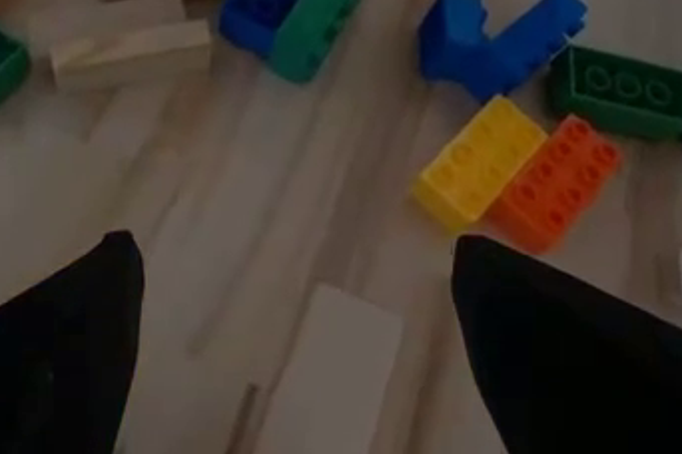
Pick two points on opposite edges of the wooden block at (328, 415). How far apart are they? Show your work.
Real span ≈ 4.4 cm
Endpoints: (272, 394), (374, 433)
Apparent span = √((374 − 272)² + (433 − 394)²) = 109 px
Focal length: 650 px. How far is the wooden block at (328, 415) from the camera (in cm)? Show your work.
Distance from the camera = focal length × real span / apparent span = 650 × 4.4 / 109 = 26.2 cm
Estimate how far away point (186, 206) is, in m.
0.29
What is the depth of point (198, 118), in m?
0.31
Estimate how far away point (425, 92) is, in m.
0.33
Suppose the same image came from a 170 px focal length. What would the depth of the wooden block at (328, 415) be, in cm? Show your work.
Distance from the camera = focal length × real span / apparent span = 170 × 4.4 / 109 = 6.9 cm
